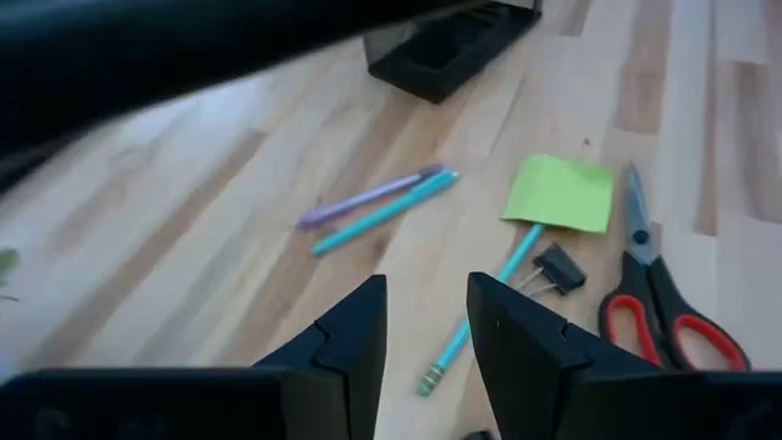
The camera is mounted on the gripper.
Q1. Is the teal pen near (389, 213) rightward of where the gripper currently is? (Y/N)
A1. N

Q2. What lateral offset do the fingertips have to make up to be aligned with the clip near (556, 268)?
A2. Right: 4.0in

Q3. What distance is the clip near (556, 268) from the camera at?
A3. 10.9in

